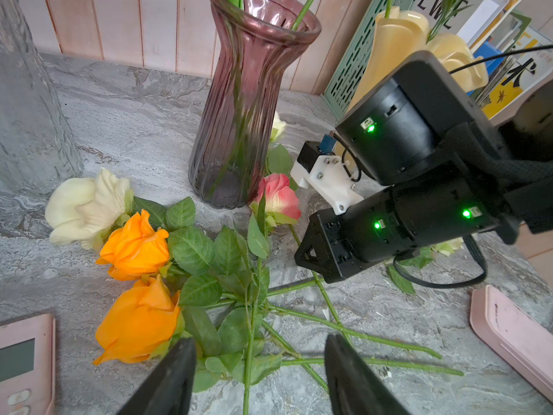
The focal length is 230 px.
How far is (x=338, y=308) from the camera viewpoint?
30.6 centimetres

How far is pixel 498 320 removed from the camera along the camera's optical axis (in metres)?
0.360

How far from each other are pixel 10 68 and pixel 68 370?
0.757 ft

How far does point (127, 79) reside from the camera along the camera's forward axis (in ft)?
1.327

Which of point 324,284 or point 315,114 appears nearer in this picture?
point 324,284

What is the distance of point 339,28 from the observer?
0.563 meters

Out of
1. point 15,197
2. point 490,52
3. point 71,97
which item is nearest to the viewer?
point 15,197

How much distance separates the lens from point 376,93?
0.468 ft

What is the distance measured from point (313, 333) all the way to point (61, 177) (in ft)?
1.096

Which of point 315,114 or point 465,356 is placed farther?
point 315,114

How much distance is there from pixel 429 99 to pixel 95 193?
276 mm

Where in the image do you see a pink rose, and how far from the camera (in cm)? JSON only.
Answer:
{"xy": [278, 197], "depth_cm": 29.4}

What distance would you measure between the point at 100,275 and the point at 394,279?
15.24 inches

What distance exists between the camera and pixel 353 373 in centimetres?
7.2

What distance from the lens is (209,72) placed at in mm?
531

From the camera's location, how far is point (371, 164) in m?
0.163

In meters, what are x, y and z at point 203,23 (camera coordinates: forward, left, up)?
(0.458, 0.147, 0.341)

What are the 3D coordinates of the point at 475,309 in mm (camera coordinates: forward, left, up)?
(380, -307, -148)

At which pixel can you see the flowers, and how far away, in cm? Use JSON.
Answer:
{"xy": [251, 324], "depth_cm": 21.5}
